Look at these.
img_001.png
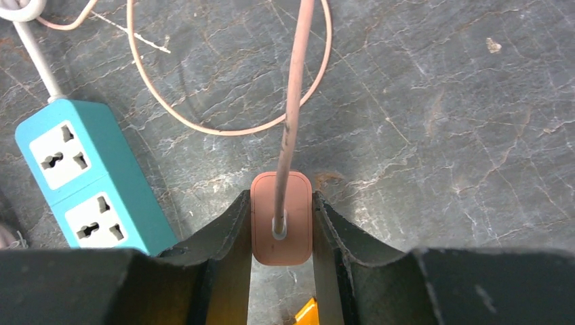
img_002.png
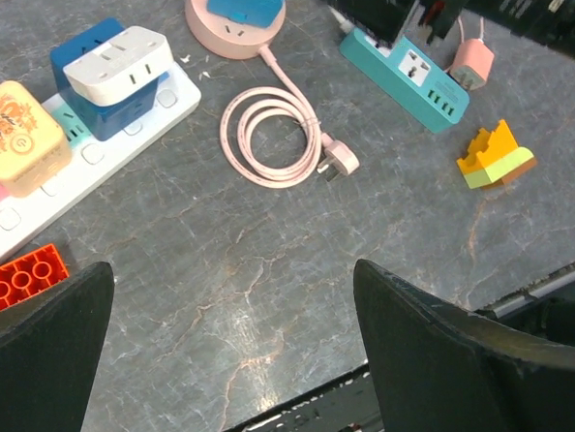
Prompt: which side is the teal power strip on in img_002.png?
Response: right

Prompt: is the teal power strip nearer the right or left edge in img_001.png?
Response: left

